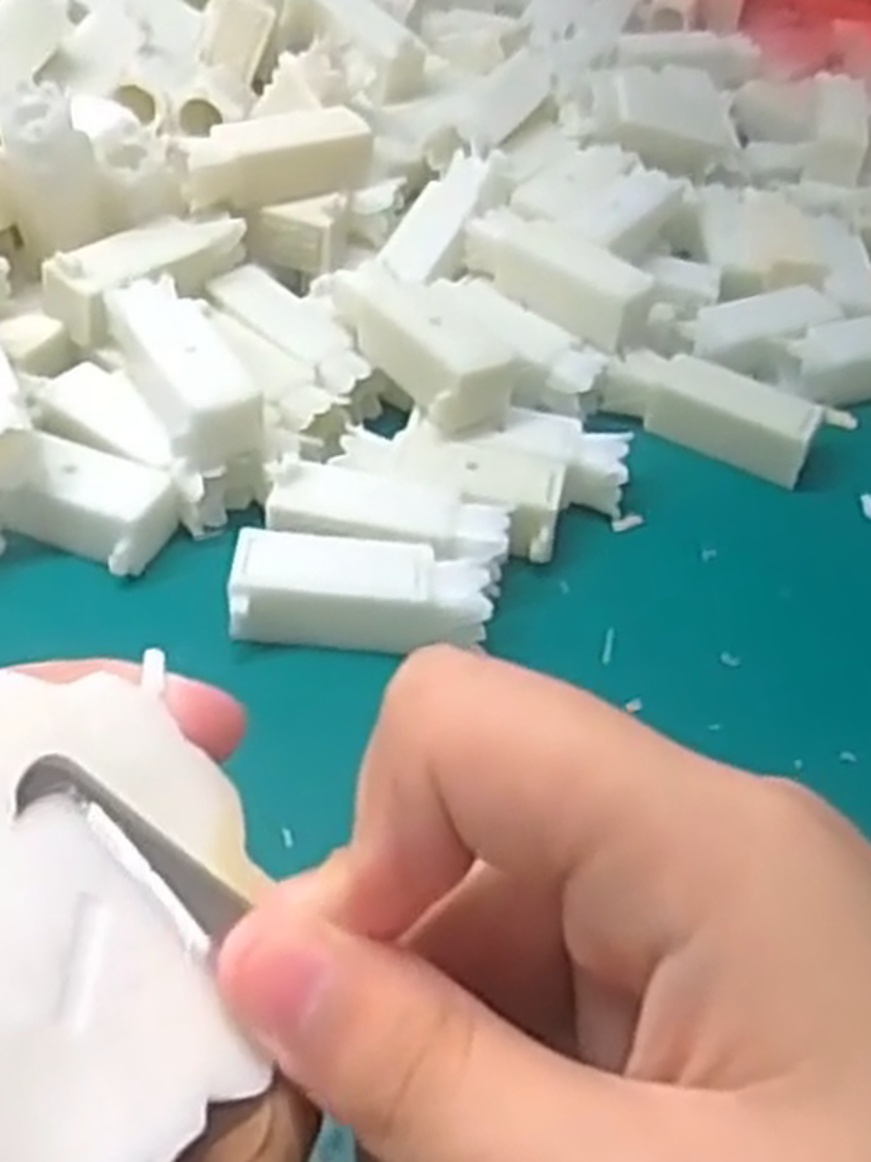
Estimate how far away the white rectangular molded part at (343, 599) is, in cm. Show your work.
Endpoints: (227, 584), (491, 611)
Physical span ≈ 6.4 cm
Apparent span = √((491 − 227)² + (611 − 584)²) = 265 px
Focal length ≈ 1290 px
Depth = focal length × physical span ÷ apparent span = 1290 × 6.4 ÷ 265 = 31.2 cm
